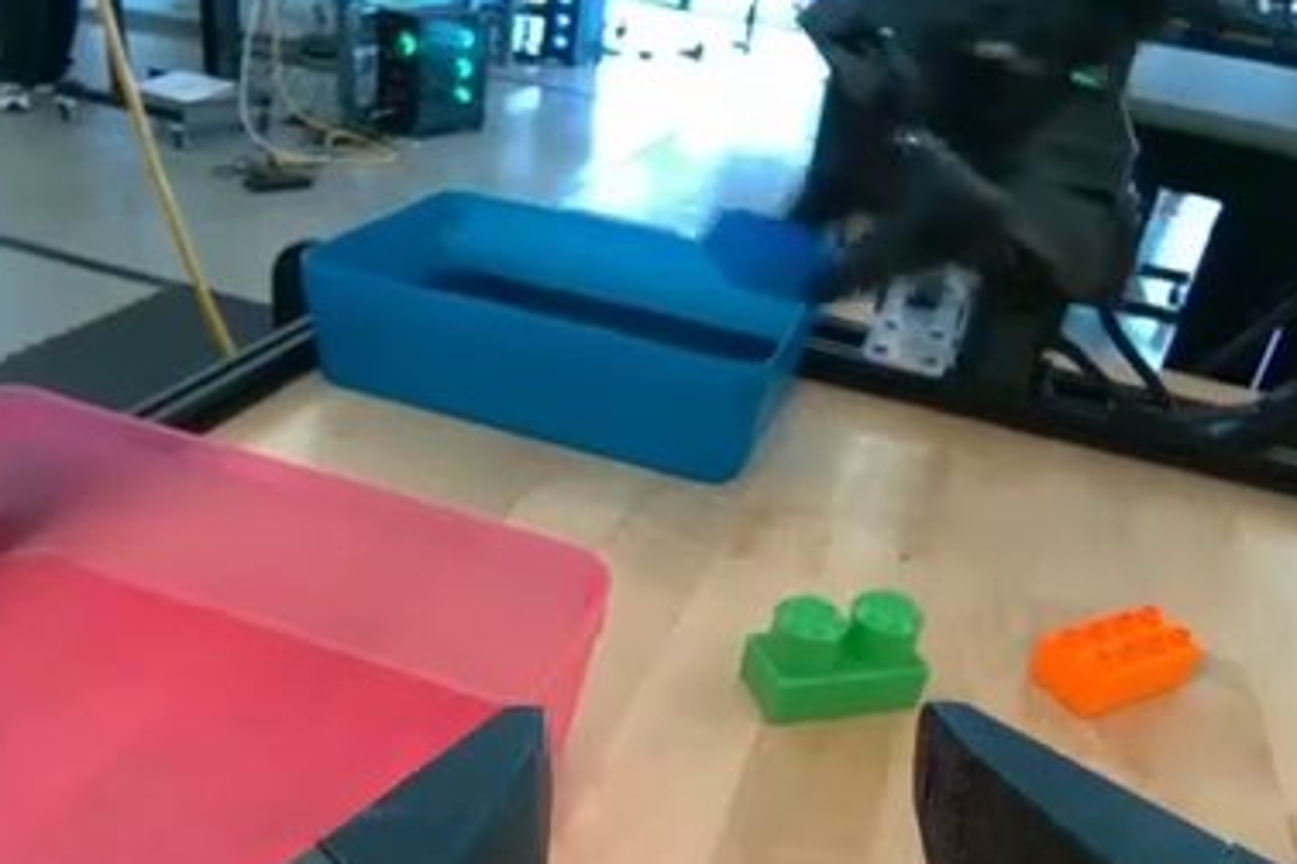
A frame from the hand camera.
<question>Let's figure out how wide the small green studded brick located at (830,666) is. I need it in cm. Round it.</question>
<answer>about 4 centimeters</answer>
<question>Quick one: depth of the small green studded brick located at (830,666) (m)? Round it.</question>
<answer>about 0.41 meters</answer>
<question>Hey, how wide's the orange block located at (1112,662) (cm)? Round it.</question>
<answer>about 4 centimeters</answer>
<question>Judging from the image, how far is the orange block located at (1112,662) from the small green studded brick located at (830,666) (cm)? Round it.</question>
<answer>about 12 centimeters</answer>
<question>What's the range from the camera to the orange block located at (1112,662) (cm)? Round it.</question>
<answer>about 43 centimeters</answer>
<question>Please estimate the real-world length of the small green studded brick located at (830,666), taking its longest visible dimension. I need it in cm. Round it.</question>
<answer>about 6 centimeters</answer>
